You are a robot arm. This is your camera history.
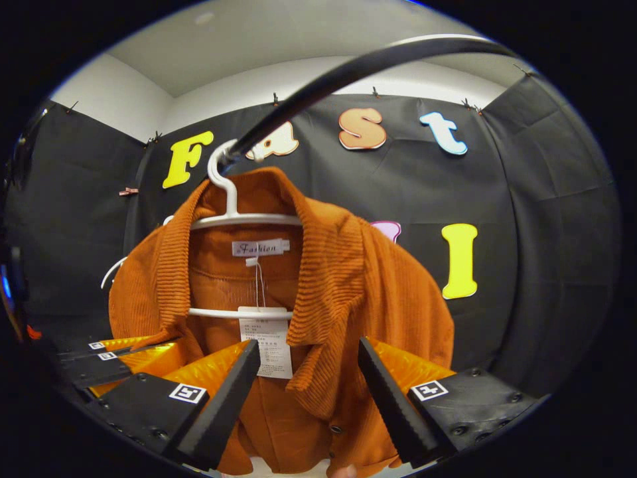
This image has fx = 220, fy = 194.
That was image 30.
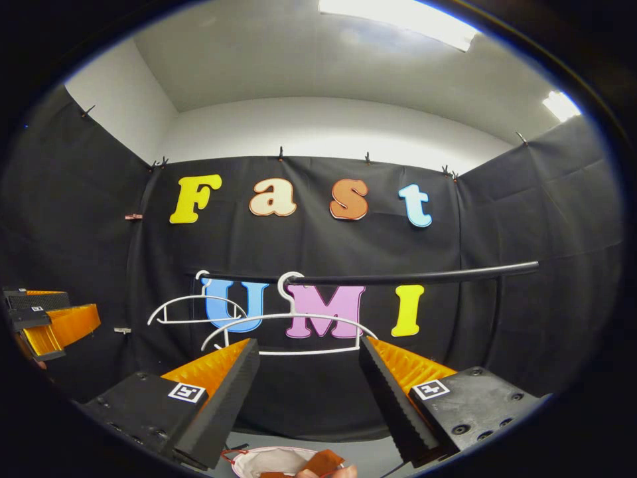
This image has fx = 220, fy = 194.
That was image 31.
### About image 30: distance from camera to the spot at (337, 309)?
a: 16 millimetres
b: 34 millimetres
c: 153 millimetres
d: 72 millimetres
c

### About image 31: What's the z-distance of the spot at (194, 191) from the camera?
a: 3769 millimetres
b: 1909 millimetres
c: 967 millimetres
c

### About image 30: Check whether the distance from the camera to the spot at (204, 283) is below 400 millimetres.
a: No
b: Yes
b

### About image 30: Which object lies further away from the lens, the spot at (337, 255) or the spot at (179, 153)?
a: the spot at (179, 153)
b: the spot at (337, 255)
a

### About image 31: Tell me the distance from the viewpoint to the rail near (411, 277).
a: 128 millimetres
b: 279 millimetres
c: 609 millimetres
b

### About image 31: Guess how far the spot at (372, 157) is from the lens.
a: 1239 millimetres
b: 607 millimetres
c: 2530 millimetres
a

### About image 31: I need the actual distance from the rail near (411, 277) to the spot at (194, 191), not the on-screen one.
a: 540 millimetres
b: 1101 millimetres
b

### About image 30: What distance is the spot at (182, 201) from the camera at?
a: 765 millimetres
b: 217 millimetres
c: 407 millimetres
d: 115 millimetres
a

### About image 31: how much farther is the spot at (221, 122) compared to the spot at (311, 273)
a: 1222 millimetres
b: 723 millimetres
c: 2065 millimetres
b

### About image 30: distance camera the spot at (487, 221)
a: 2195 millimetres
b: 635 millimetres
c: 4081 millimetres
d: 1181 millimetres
b

